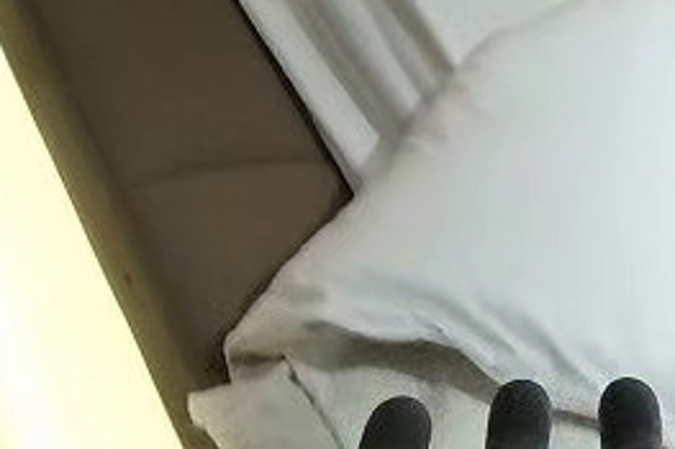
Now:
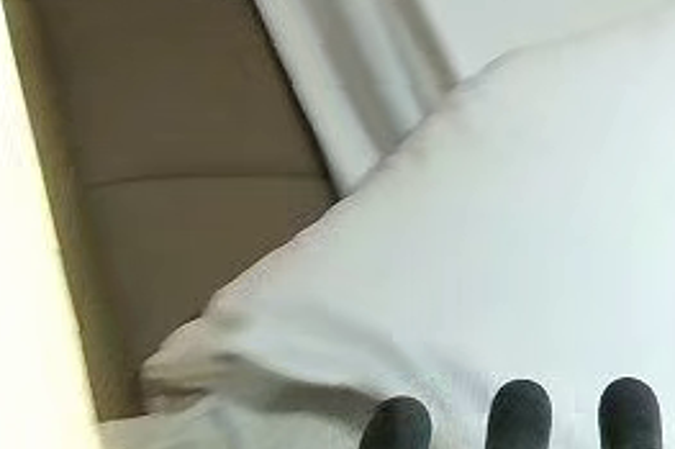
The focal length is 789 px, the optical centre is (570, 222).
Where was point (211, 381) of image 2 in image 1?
[289, 347]
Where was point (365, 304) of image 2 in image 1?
[418, 270]
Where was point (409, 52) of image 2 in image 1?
[401, 38]
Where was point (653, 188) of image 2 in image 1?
[640, 147]
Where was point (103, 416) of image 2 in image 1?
[180, 394]
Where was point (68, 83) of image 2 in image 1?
[84, 91]
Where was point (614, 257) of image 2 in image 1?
[618, 211]
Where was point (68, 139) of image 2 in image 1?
[95, 145]
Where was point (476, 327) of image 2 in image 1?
[515, 281]
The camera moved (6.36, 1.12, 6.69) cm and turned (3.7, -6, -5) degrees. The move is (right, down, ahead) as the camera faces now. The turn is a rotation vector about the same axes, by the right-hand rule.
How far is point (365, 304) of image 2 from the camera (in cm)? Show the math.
Same point in image 1: (418, 270)
Lens distortion: small
Without the rotation = (418, 270) rotated by (-3.7, 6, 5) degrees = (496, 311)
Disparity in x = 496 - 365 = 131 px
Pixels from centre = 496 - 570 = -74 px
Depth = (focal length * move right - pixels from centre * move ahead) / disparity = (789 * 6.36 - (-74) * 6.69) / 131 = (5018.04 - (-495.06)) / 131 = 5513.1 / 131 = 42.1 cm
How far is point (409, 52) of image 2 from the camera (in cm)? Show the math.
Same point in image 1: (401, 38)
Lens distortion: small
Without the rotation = (401, 38) rotated by (-3.7, 6, 5) degrees = (501, 83)
Disparity in x = 501 - 409 = 92 px
Pixels from centre = 501 - 570 = -69 px
Depth = (focal length * move right - pixels from centre * move ahead) / disparity = (789 * 6.36 - (-69) * 6.69) / 92 = (5018.04 - (-461.61)) / 92 = 5479.65 / 92 = 59.6 cm
